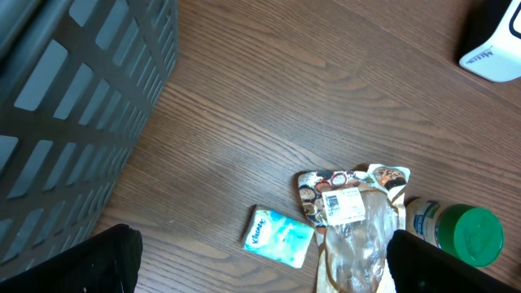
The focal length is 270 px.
- What about the green-lidded jar, within 9 inches of the jaw tips?
= no
- What about the glossy teal tissue pack, within 20 inches of the jaw tips?
= yes
- What about the grey basket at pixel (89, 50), within 2.6 inches of the jaw tips?
= no
